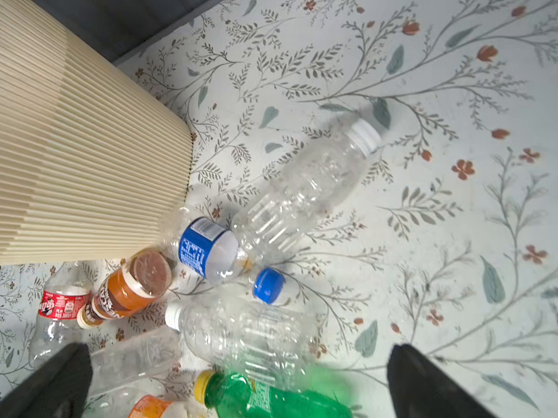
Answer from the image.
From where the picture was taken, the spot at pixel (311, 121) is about 36 centimetres away.
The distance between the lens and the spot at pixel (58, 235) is 26 centimetres.
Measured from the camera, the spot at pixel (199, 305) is 32 centimetres away.
